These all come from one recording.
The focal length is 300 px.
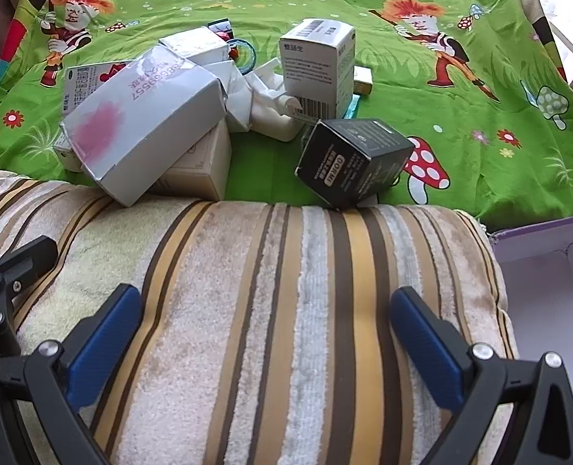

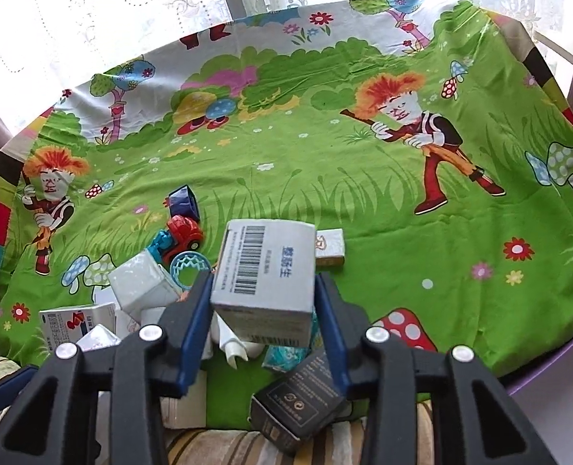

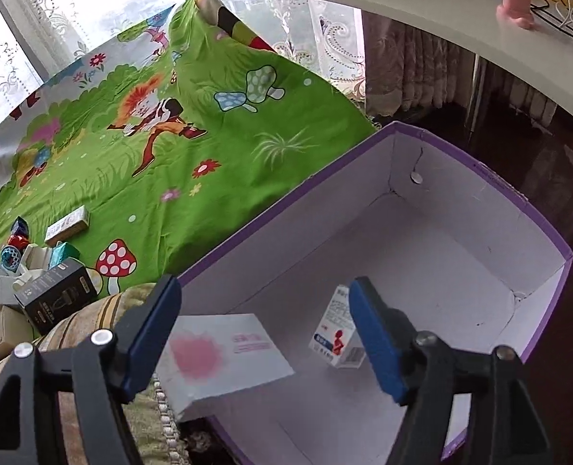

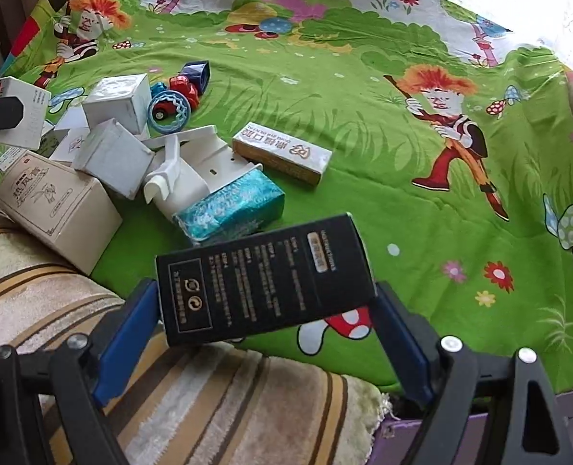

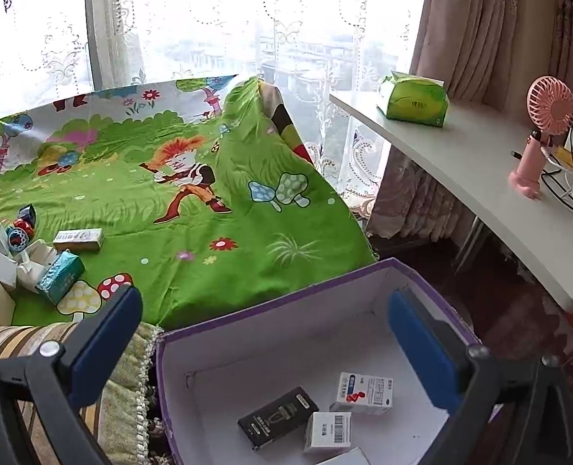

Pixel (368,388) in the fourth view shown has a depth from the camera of 14.8 cm.
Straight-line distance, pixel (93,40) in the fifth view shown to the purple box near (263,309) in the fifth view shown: 77.8 cm.
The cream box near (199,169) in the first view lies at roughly 16.7 cm from the camera.
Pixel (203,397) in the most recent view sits 31.5 cm from the camera.
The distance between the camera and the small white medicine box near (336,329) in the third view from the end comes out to 22.8 cm.
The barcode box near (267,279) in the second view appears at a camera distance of 10.8 cm.
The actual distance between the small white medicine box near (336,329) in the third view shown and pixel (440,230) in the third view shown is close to 20.3 cm.
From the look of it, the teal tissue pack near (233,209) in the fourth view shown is 18.4 cm from the camera.
